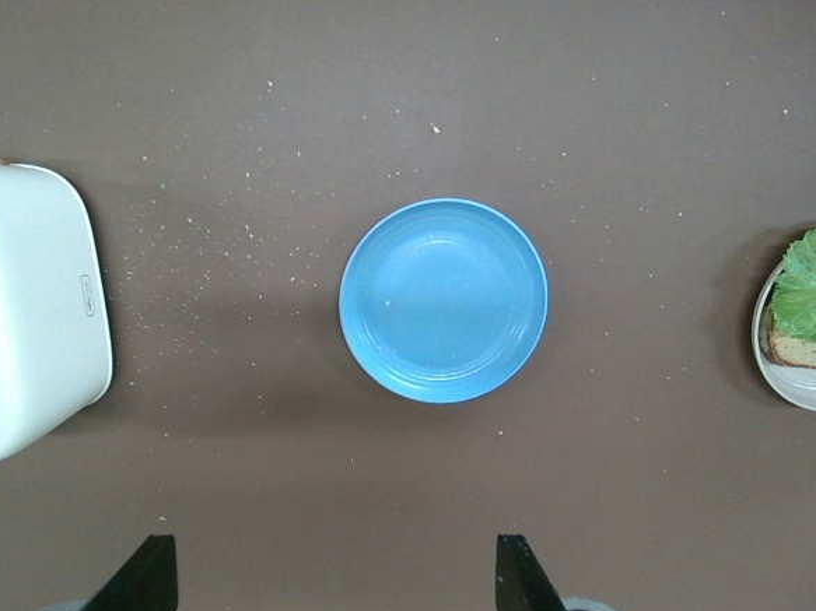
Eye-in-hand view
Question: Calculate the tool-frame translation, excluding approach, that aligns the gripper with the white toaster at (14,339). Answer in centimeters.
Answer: left 24.8 centimeters, then up 4.4 centimeters

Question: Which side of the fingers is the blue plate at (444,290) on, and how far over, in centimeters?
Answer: right 7.9 centimeters

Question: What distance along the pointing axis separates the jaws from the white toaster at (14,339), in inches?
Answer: around 8.9 inches

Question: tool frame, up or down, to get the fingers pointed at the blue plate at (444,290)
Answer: up

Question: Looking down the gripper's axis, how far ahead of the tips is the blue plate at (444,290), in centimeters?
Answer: around 37.2 centimeters

